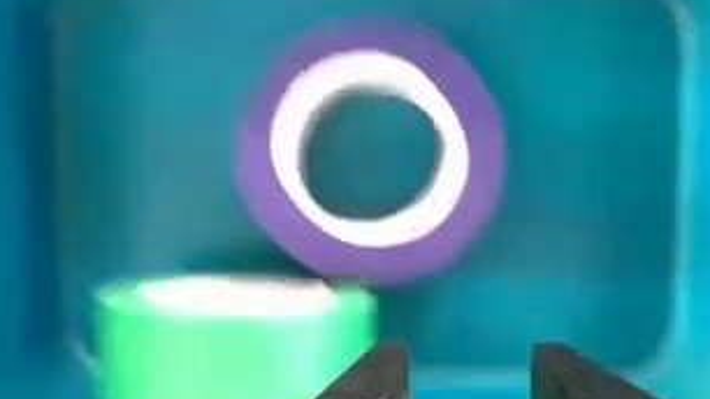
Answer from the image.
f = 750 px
**Question:** If I'm looking through this camera, how far away is pixel x=411, y=119? [centimetres] Reply in plain English.
**Answer:** It's about 20.5 cm away.

**Question:** Work out how far the green tape roll located at x=230, y=356 is from the camera's viewpoint. [centimetres] Reply in plain English.
**Answer:** The green tape roll located at x=230, y=356 sits about 14.9 cm away.

**Question:** Please identify which of pixel x=360, y=309 and pixel x=597, y=138 is nearest the camera. Reply in plain English.
**Answer:** The closer one is pixel x=360, y=309.

